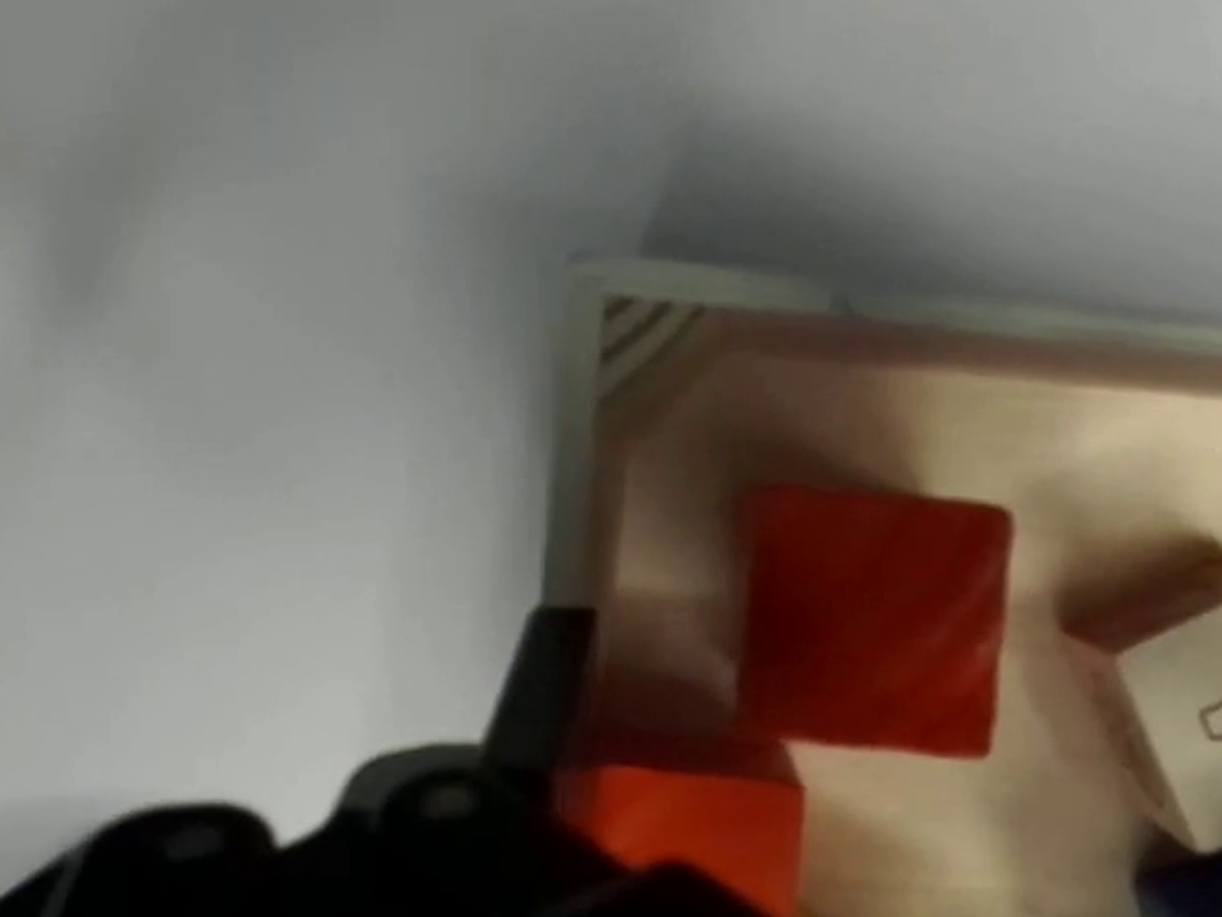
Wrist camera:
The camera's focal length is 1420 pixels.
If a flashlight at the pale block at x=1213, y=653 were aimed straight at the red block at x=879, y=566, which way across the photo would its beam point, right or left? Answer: Left.
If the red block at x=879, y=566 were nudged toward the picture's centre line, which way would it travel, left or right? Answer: Left.
